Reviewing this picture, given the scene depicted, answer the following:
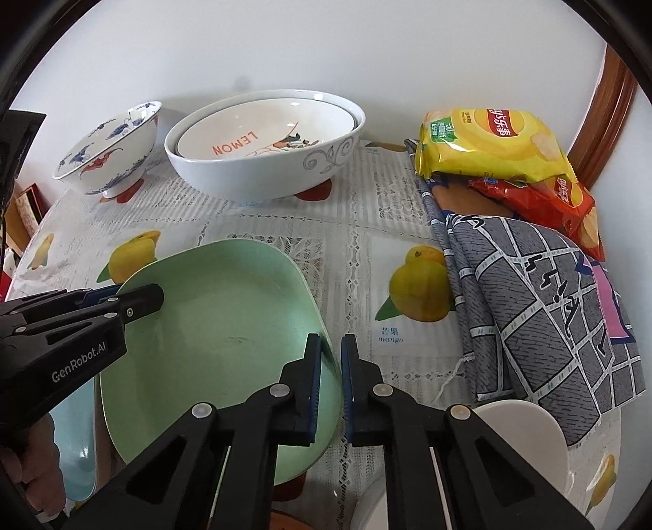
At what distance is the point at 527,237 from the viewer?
0.162m

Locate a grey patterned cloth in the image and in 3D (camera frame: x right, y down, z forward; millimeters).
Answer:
(530, 310), at (114, 19, 111)

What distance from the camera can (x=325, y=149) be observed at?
0.163m

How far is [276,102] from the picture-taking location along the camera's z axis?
0.254m

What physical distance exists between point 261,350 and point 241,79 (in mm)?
340

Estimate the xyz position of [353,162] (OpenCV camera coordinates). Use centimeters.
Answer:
(2.5, -13.6, 27.2)

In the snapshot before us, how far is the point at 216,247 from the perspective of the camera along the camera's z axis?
5.87 inches

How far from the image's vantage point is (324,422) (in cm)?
11.2

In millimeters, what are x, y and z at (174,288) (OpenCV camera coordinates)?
(-109, 7, 149)

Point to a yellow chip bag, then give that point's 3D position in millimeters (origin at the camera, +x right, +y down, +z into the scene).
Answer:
(489, 143), at (161, -137, 191)

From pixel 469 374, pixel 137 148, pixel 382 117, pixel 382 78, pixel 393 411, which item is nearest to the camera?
pixel 393 411

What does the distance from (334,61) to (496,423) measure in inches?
15.12

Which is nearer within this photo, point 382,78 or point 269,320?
point 269,320

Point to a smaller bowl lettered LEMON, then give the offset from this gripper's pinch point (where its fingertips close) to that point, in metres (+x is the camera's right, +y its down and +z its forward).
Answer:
(261, 131), offset (-0.089, -0.220, 0.137)

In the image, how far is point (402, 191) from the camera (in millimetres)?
246

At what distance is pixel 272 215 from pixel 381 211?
10.0cm

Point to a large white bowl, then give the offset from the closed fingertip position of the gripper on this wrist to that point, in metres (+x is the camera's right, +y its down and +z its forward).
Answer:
(265,171), offset (-0.047, -0.111, 0.032)

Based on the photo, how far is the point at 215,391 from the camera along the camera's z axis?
133 mm

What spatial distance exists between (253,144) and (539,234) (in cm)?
31.9

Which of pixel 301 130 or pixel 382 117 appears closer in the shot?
pixel 301 130

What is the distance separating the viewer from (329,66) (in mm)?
240
